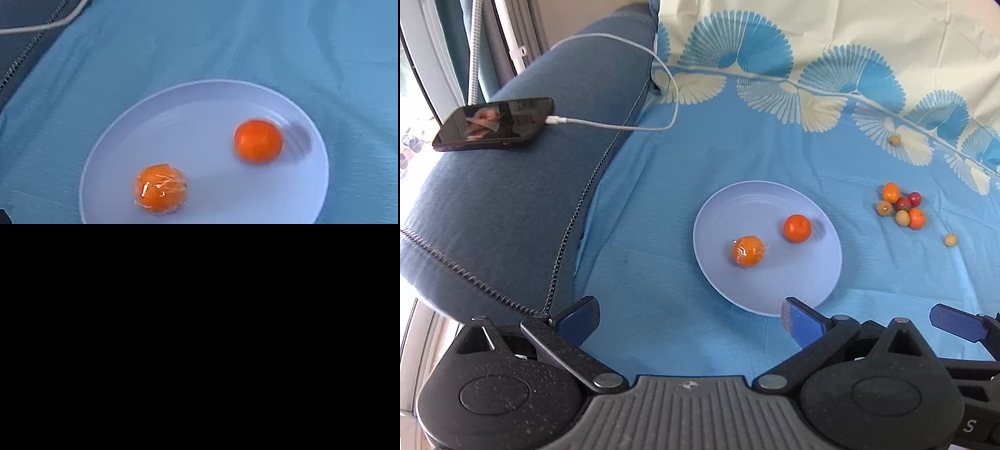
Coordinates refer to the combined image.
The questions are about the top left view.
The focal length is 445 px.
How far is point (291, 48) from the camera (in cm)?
43.3
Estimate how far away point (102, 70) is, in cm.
46.6
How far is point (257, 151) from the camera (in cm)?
34.0
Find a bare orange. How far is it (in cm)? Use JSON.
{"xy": [257, 140], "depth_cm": 34.1}
